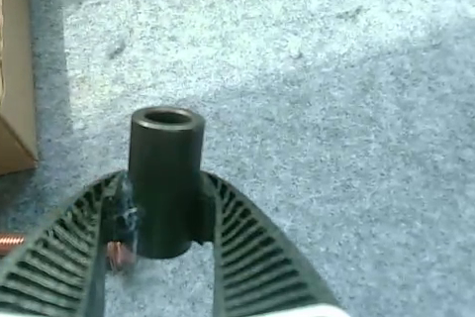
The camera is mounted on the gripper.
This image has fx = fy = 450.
(1) To grasp the black sleeve, what opening width is needed? A rough figure will do.
Solution: roughly 0.02 meters
(2) I need the length of the black sleeve. A rough figure will do.
Solution: roughly 0.04 meters
(3) Depth of the black sleeve from the viewer? A rough figure will do.
Solution: roughly 0.11 meters
